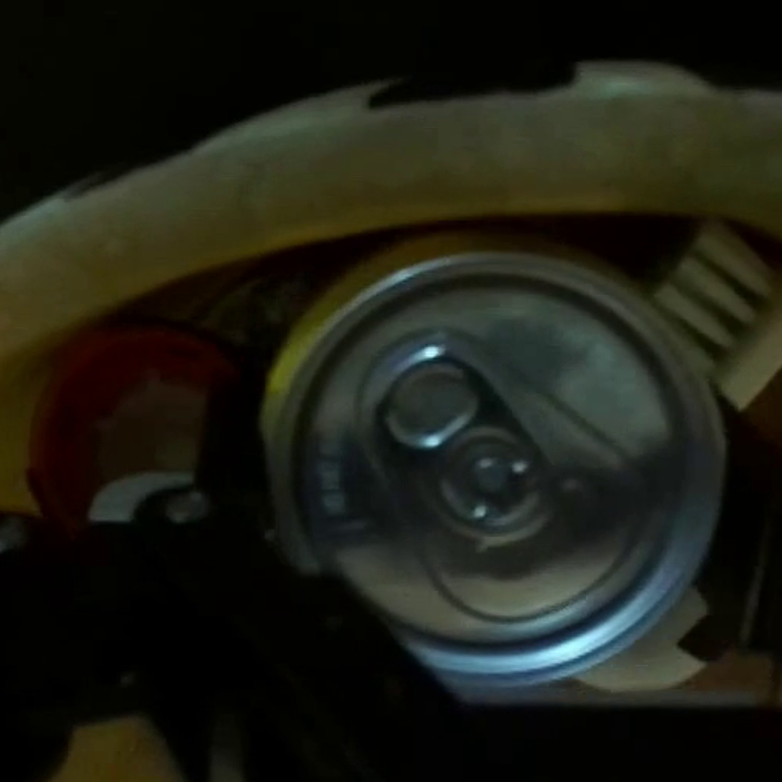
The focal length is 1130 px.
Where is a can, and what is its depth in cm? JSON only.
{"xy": [491, 411], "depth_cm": 13.7}
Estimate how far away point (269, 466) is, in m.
0.141
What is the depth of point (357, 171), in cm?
12.3
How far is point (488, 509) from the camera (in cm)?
13.9
